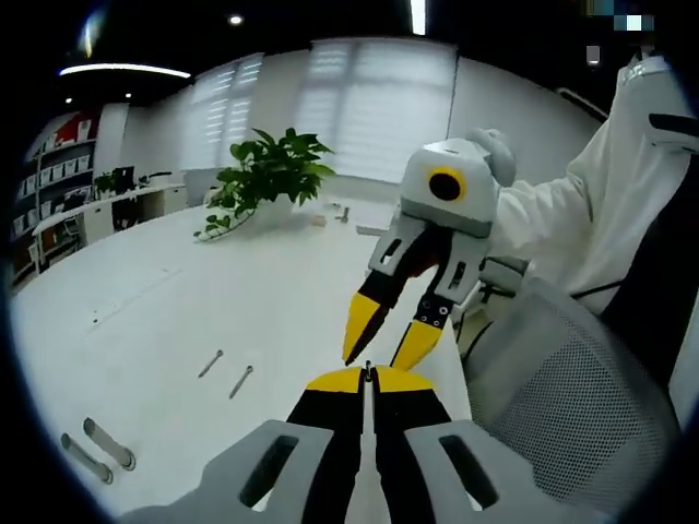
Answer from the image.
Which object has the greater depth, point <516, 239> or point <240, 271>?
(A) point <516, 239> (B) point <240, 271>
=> B
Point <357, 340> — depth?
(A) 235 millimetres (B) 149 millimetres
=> B
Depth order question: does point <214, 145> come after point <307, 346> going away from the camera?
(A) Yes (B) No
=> A
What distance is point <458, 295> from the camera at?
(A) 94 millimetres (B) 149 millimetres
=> B
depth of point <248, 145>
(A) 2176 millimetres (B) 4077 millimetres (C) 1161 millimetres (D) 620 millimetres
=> D
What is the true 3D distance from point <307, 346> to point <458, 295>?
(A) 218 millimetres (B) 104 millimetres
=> A
